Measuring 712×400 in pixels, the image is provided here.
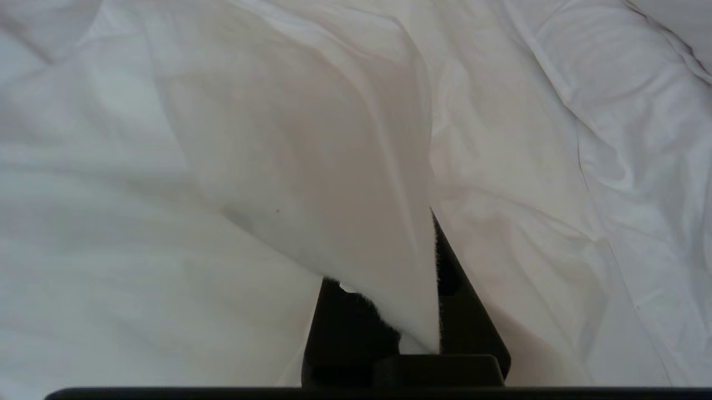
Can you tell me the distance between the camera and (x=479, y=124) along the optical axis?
32.4 centimetres

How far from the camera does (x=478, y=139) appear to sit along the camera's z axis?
1.041 feet
